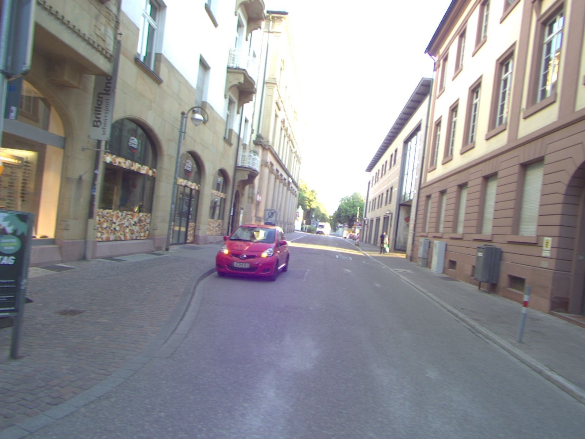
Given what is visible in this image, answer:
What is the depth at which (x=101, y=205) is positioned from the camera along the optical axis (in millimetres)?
10148

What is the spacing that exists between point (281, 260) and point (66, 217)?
5.36 meters

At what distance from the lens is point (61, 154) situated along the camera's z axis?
787 cm

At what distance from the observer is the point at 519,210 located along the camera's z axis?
1111cm

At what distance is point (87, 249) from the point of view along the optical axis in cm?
846

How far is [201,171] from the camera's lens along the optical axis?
52.1 ft

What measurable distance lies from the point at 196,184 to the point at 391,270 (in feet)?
31.7

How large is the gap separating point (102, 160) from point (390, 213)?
27.1 m

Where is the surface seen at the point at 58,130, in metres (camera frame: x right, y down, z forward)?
(-5.05, -1.85, 7.95)

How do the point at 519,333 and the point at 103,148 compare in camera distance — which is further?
the point at 103,148

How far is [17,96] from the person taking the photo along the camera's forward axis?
3.77m

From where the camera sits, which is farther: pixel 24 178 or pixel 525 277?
pixel 525 277

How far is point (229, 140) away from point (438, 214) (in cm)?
1176

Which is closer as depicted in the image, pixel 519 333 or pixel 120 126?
pixel 519 333

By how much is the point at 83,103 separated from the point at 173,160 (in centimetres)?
468

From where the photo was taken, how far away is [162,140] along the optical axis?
11.7 meters

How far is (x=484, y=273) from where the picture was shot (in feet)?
37.9

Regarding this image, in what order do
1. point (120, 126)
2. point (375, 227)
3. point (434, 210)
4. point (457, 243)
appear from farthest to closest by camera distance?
point (375, 227) > point (434, 210) > point (457, 243) > point (120, 126)

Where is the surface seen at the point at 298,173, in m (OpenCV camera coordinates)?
(1.10, -7.29, 60.37)

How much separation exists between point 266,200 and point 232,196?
42.7 ft

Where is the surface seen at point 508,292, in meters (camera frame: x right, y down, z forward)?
(6.57, 2.12, 10.78)

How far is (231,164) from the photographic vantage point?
19.8 meters

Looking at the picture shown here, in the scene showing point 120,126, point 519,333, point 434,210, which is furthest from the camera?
point 434,210
